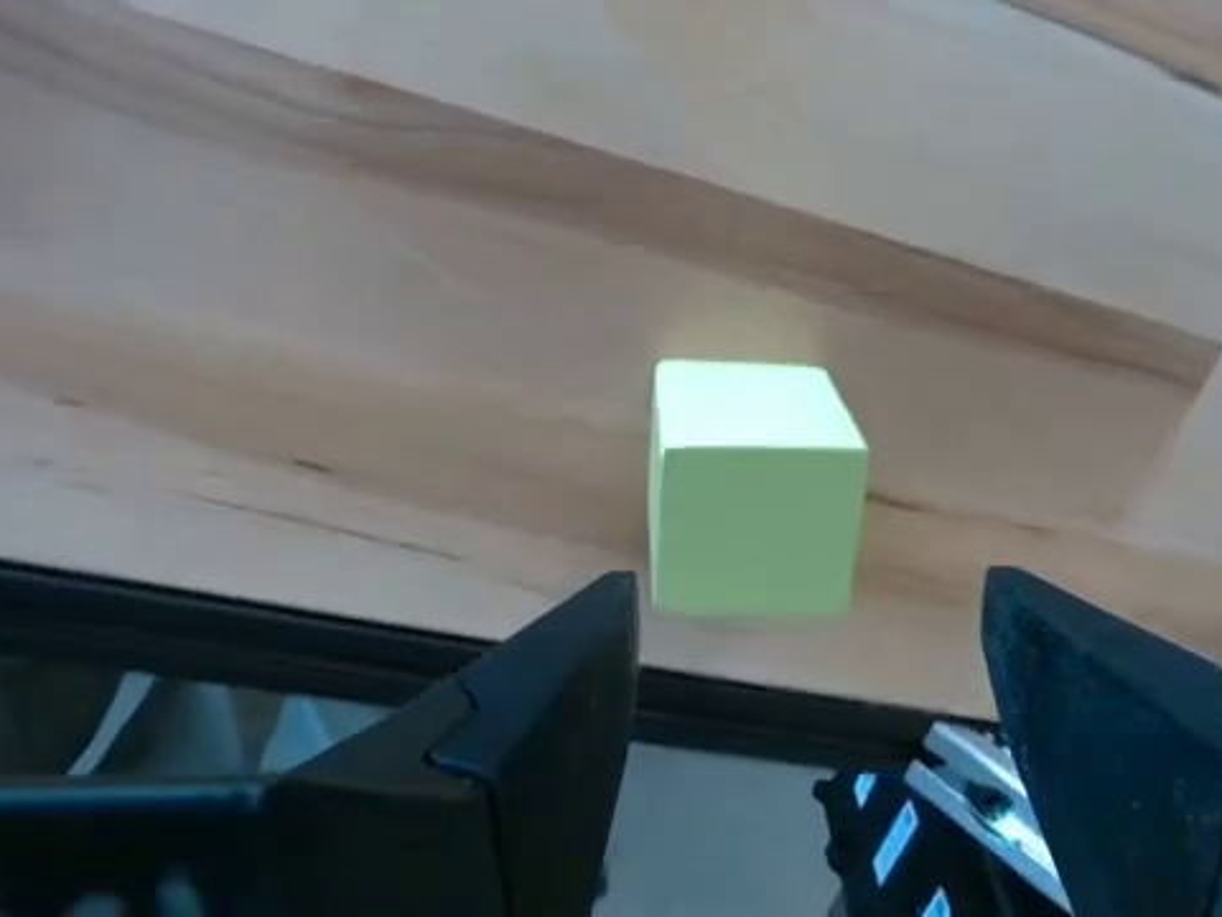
The yellow-green cube is approximately 0.031 metres in width.
The z-distance from the camera to the yellow-green cube is 0.117 metres.
